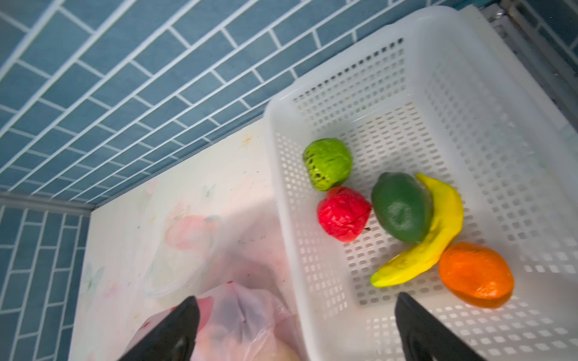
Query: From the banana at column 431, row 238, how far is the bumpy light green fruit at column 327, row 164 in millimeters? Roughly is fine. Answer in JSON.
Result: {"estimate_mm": 154}
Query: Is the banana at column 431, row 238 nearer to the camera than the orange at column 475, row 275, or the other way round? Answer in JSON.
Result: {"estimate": "orange"}
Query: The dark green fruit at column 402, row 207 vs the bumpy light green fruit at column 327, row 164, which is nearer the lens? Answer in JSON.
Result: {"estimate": "dark green fruit"}
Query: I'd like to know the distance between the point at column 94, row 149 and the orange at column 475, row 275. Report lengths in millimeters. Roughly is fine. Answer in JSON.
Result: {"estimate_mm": 753}
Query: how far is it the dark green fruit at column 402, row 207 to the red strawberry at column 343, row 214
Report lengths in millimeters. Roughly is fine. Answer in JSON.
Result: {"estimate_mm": 69}
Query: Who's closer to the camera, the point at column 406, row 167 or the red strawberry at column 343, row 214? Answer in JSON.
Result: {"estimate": "red strawberry at column 343, row 214"}
